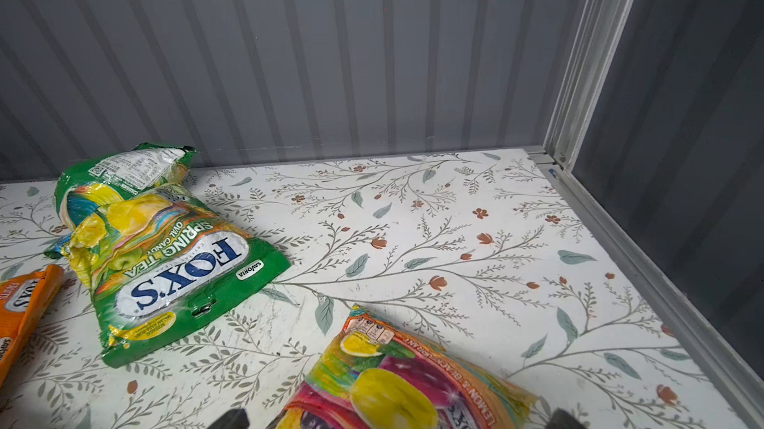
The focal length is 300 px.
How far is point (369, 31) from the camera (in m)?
0.37
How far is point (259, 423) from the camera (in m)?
0.19
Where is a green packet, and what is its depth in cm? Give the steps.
Position in the image: (165, 264)
Edges: (139, 194), (203, 326)
Size in pixels = sqrt((203 - 139)**2 + (326 - 194)**2) = 147 px
True size ~ 12.4 cm
Depth = focal length * true size / size in pixels = 300 * 12.4 / 147 = 25.3 cm
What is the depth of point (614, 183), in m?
0.40
